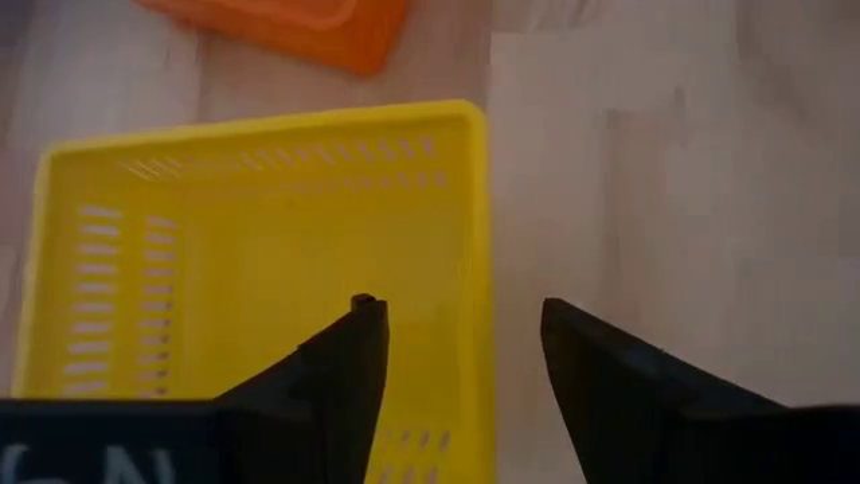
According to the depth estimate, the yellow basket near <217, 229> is 0.189 metres from the camera.
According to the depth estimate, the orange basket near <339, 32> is 0.147 metres from the camera.
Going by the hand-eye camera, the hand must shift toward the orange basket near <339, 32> up.
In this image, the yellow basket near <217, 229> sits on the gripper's left.
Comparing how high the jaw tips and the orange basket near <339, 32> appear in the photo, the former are lower.
